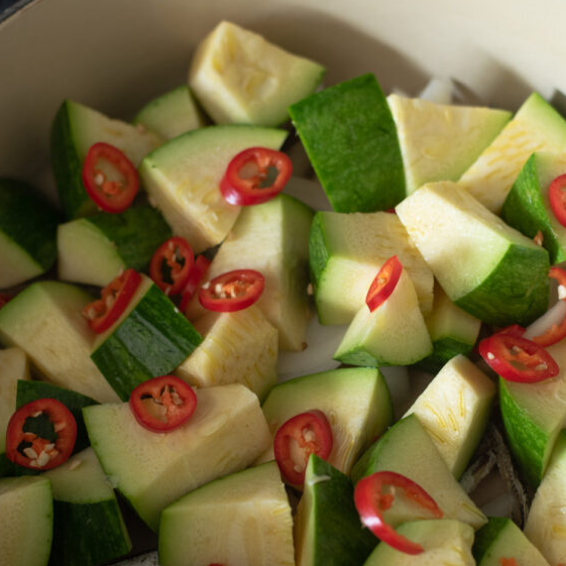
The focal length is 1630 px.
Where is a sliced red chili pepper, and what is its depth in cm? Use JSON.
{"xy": [383, 501], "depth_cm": 45.8}
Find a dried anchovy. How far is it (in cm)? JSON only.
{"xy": [502, 465], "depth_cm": 49.6}
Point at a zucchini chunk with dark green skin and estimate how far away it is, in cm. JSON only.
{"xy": [327, 540], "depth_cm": 46.0}
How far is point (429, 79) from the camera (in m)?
0.56
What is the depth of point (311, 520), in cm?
46.0
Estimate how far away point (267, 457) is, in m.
0.49
